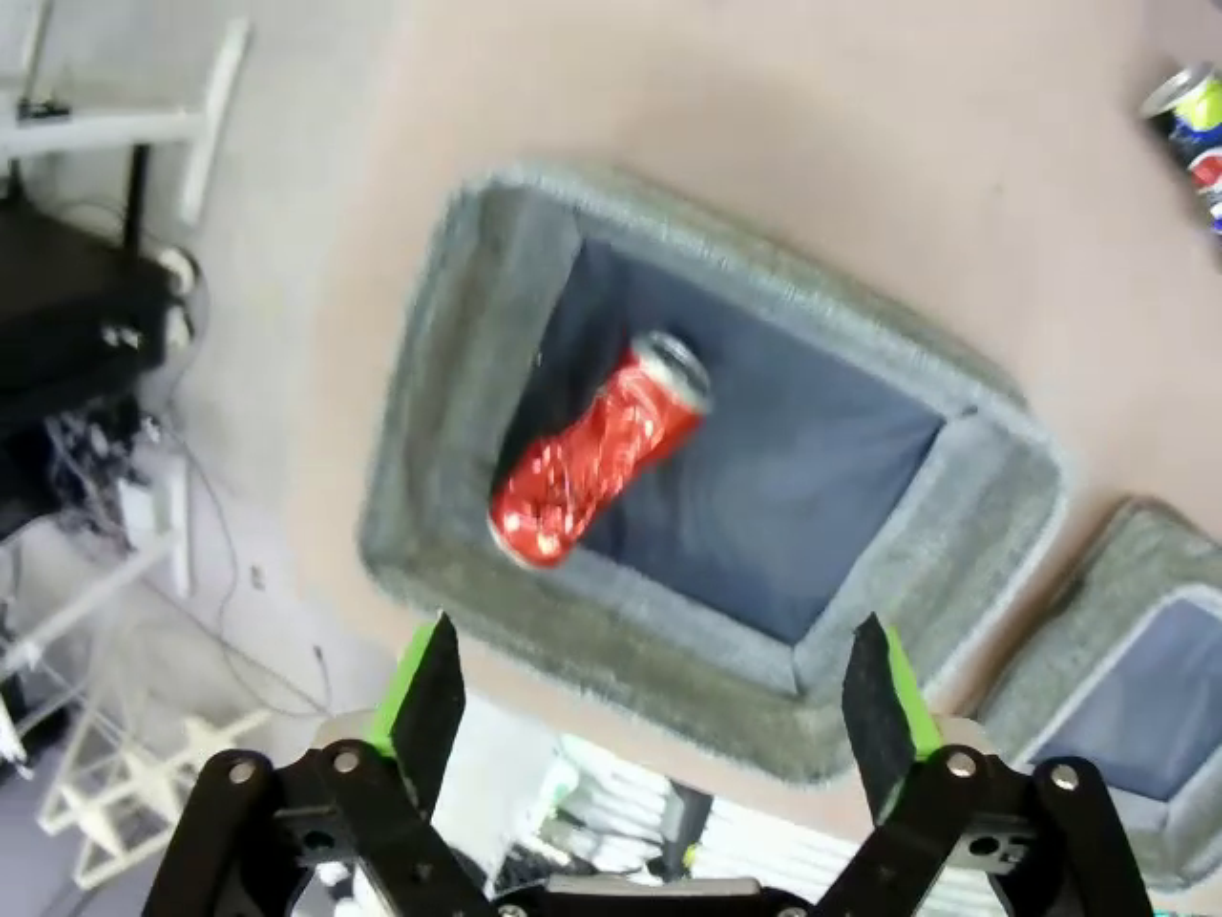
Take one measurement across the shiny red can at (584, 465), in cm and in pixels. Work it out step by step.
Physical span ≈ 13.6 cm
Opposite edges: (503, 549), (693, 355)
Span in the image = √((693 − 503)² + (549 − 355)²) = 272 px
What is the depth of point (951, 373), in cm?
24.2
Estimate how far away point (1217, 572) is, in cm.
25.9
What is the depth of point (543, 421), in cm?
37.3
